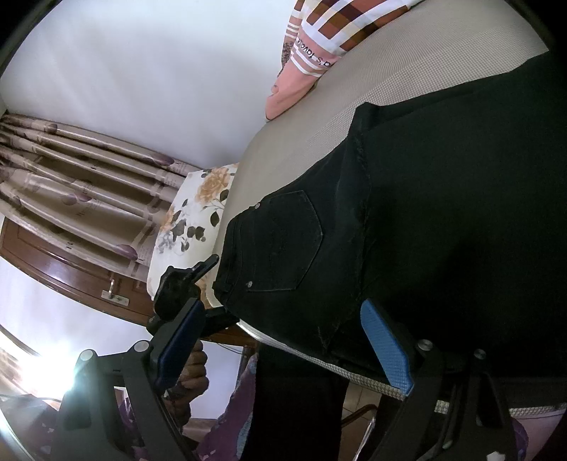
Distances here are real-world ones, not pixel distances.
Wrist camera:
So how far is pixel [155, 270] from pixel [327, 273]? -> 34.1 inches
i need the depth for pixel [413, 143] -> 5.4 inches
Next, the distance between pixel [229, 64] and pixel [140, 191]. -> 32.6 inches
